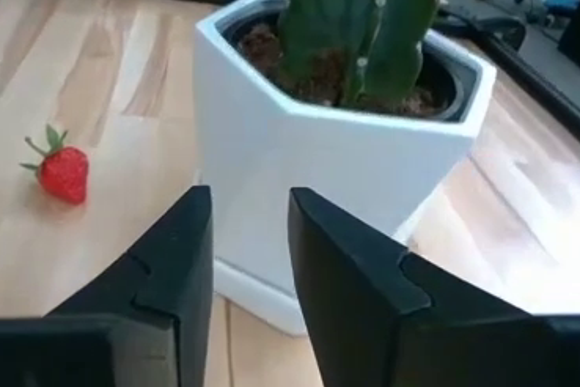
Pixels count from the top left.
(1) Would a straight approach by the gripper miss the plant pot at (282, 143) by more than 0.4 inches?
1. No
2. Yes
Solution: 2
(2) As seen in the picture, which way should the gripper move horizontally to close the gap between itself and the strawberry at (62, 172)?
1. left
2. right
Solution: 1
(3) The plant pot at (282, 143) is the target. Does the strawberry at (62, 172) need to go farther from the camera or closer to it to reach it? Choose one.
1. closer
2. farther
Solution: 1
